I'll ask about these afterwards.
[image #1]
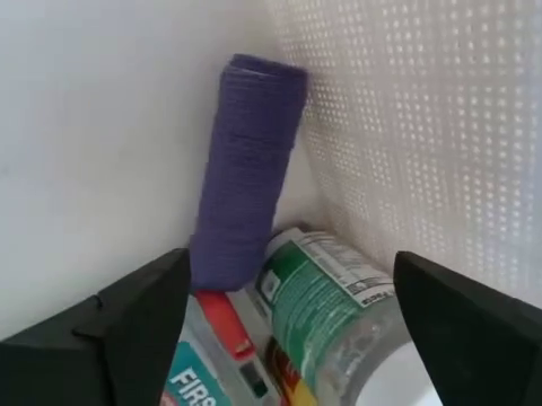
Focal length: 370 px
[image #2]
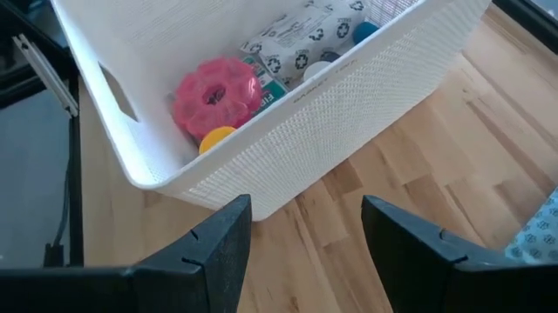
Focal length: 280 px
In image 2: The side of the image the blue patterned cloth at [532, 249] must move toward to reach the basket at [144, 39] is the left.
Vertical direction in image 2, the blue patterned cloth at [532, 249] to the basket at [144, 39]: up.
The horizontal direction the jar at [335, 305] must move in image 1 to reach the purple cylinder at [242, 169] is left.
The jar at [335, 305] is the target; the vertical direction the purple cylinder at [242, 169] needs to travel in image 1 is down.
